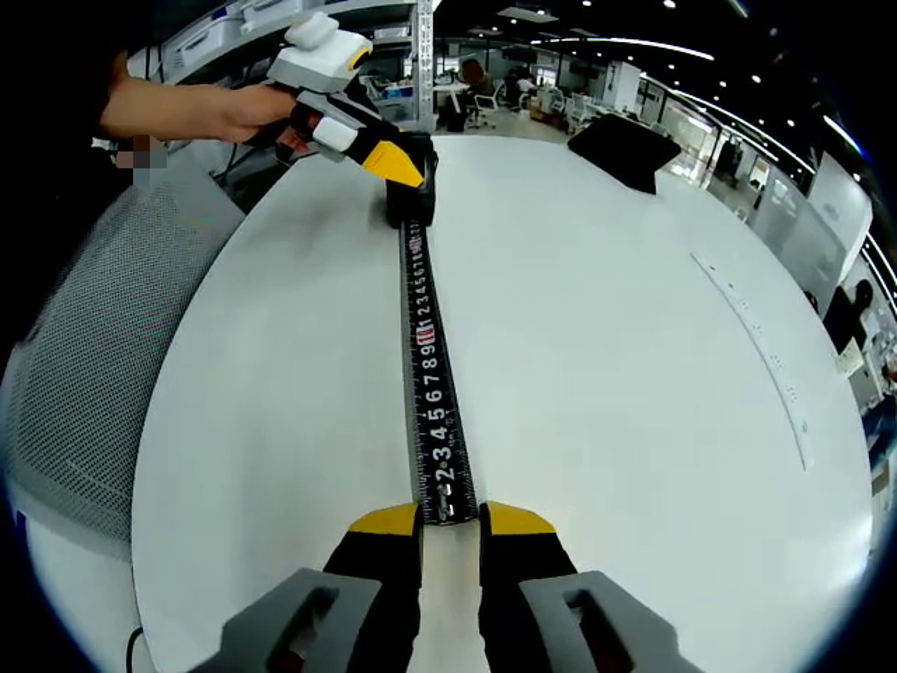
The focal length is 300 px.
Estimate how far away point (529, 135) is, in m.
2.944
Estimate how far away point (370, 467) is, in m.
0.131
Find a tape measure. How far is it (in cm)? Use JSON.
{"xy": [446, 498], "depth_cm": 11.4}
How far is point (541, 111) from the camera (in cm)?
346.1
